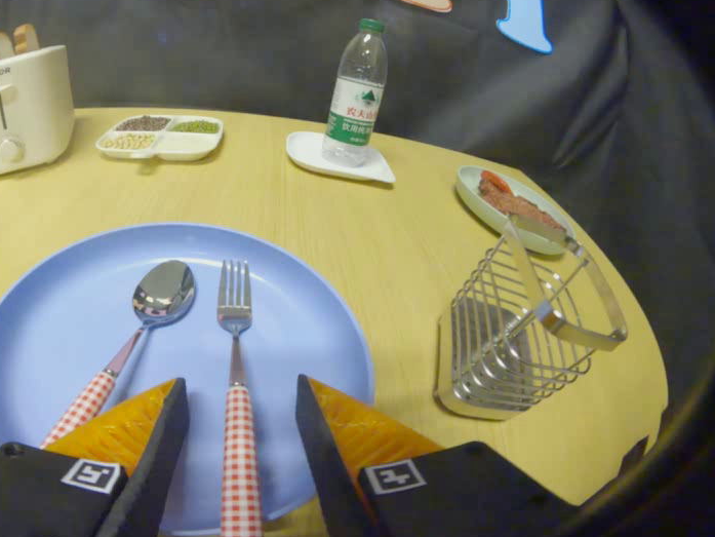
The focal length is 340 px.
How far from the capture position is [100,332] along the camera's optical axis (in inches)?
5.58

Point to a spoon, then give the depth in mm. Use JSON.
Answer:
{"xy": [150, 315], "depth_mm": 157}

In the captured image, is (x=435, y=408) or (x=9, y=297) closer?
(x=9, y=297)

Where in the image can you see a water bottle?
(357, 96)

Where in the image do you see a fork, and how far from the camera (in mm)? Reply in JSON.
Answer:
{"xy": [235, 362], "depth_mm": 151}

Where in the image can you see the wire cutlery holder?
(520, 333)

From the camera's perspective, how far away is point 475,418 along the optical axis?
18.8 centimetres

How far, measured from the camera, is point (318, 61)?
54.3 centimetres

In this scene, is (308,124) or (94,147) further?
(308,124)

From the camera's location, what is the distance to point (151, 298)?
0.537ft

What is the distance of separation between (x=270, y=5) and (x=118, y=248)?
0.612m

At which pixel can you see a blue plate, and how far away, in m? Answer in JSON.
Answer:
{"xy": [301, 337], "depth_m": 0.181}

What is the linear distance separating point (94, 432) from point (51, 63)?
397 millimetres

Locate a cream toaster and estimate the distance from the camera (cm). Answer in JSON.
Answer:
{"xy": [15, 110], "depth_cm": 16.2}

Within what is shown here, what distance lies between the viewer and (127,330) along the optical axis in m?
0.150

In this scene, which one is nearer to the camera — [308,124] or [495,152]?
[308,124]

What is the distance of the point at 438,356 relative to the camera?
21.8cm

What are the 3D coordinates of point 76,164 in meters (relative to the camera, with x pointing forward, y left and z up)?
(0.261, 0.305, 0.136)

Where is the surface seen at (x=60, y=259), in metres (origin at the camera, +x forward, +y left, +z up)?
(0.145, 0.177, 0.004)

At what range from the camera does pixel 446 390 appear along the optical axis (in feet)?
0.578

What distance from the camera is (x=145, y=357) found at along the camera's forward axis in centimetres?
14.4

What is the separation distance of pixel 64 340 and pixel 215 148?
13.07 inches

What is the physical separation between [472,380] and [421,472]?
0.108 m
